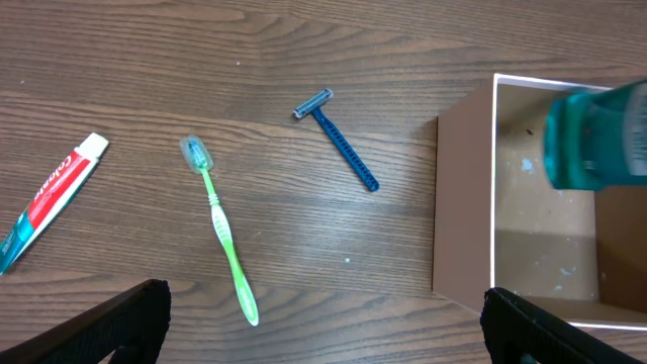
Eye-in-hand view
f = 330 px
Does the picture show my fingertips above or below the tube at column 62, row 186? below
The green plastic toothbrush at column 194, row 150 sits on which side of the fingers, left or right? left
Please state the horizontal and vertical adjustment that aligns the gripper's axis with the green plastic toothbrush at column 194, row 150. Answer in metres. 0.120 to the left, 0.034 down
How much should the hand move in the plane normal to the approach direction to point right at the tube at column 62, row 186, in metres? 0.236 to the left, 0.060 down
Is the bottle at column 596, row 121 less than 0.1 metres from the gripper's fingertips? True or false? false
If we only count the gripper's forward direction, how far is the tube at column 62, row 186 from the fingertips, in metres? 0.190
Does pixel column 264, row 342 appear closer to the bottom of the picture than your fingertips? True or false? true
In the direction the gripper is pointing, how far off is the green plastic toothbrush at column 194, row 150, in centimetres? 21.4
